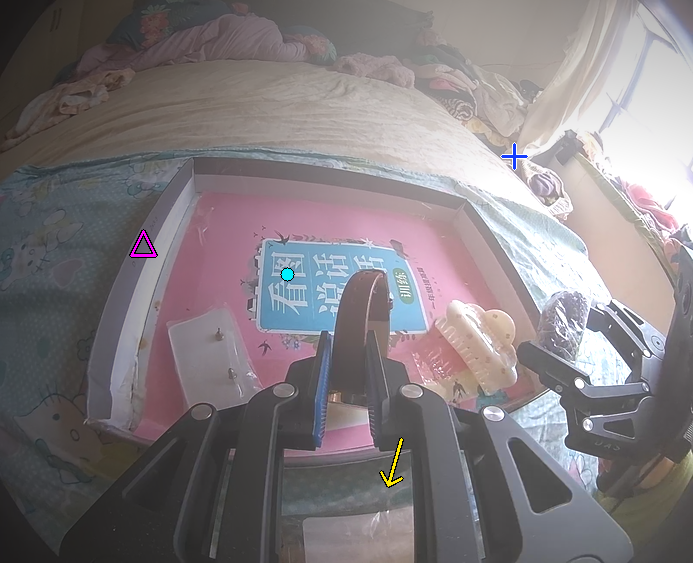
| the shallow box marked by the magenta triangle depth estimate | 13.4 cm |
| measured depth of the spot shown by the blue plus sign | 129.6 cm |
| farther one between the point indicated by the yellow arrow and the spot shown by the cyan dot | the spot shown by the cyan dot |
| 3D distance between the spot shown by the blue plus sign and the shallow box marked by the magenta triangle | 180.6 cm |
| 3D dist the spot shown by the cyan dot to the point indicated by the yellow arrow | 15.0 cm |
